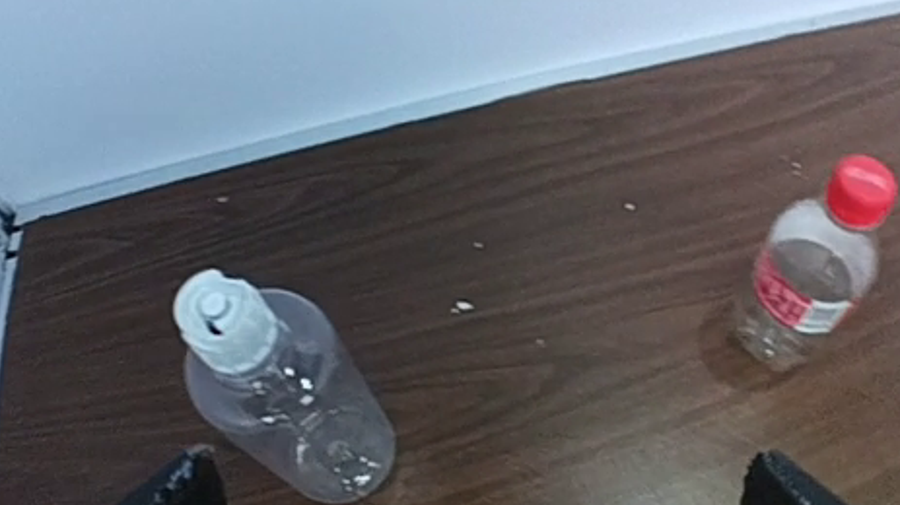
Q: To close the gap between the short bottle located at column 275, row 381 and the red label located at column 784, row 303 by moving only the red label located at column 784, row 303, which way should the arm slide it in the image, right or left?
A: Left
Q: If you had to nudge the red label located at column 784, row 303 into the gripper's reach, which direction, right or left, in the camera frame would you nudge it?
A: Left
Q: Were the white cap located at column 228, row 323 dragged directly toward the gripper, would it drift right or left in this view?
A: Right
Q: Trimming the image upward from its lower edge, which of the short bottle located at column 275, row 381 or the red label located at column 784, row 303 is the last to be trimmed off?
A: The red label
